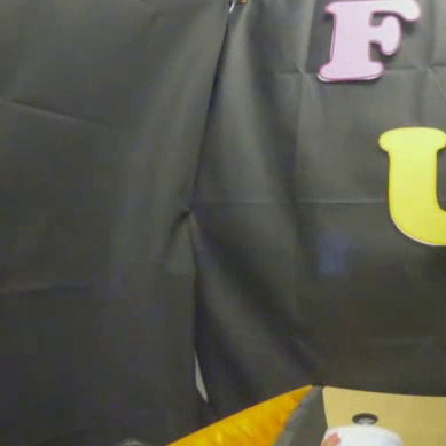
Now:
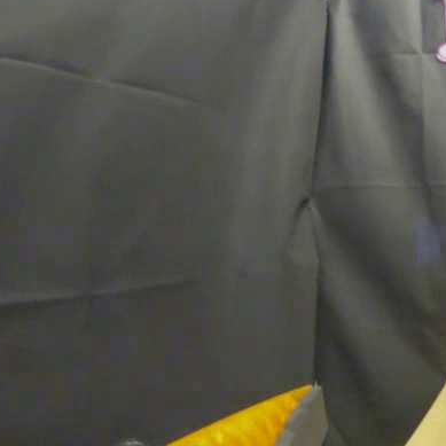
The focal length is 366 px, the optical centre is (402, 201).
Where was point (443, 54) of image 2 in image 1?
[323, 74]
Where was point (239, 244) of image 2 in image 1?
[120, 255]
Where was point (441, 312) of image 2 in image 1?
[310, 325]
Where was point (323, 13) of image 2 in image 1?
[222, 29]
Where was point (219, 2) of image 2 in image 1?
[120, 22]
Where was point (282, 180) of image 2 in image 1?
[164, 195]
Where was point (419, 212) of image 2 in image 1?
[286, 228]
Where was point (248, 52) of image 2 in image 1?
[141, 70]
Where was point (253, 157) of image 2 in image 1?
[137, 173]
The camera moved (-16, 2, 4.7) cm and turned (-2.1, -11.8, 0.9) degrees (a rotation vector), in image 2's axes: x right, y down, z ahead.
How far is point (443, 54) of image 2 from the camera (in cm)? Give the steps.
Same point in image 1: (323, 74)
Lens distortion: too large to triangulate
Depth by eye ~ 105.6 cm
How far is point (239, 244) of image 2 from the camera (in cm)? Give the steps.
Same point in image 1: (120, 255)
Lens distortion: too large to triangulate
Depth by eye ~ 81.2 cm
